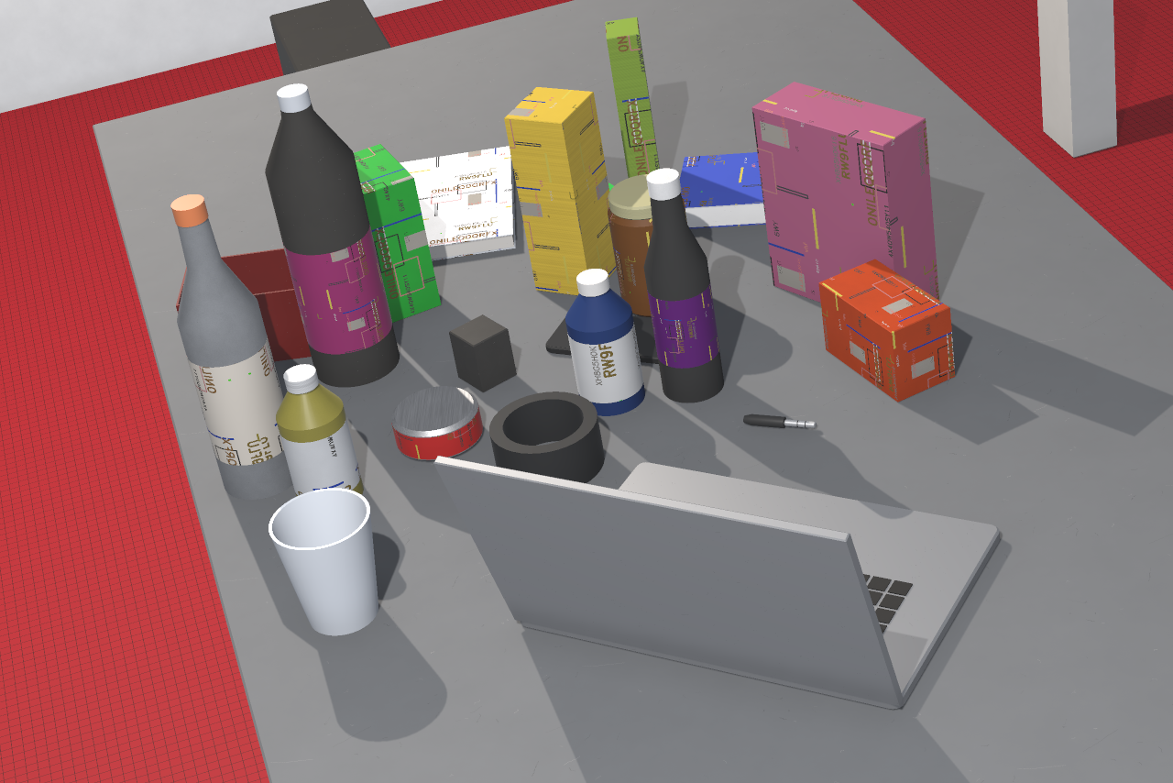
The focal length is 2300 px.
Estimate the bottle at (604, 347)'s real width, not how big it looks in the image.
approx. 0.06 m
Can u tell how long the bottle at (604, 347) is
approx. 0.15 m
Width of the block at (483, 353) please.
approx. 0.06 m
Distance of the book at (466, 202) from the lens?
approx. 2.58 m
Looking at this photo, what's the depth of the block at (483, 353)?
approx. 2.26 m
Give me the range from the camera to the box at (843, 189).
approx. 2.22 m
